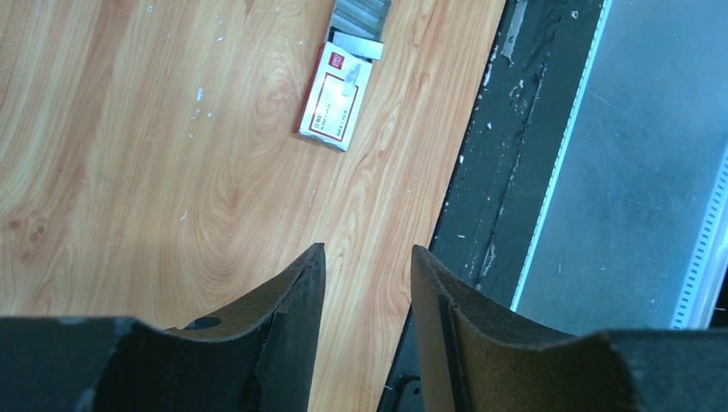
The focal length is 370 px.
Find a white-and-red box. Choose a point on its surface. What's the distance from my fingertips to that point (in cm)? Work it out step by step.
Where the fingertips would meet: pixel (367, 253), depth ≈ 14.9 cm
White-and-red box: pixel (340, 81), depth ≈ 26.5 cm
Forward = object depth - fingertip depth = 26.5 - 14.9 = 11.6 cm
Right of the fingertips ≈ -2.0 cm
Down from the fingertips ≈ -10.9 cm
Total distance = √(forward² + right² + down²) = √(11.6² + (-2.0)² + (-10.9)²) = 16.0 cm
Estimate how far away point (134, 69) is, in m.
0.220
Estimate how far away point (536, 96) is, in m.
0.360
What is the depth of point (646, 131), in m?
0.449
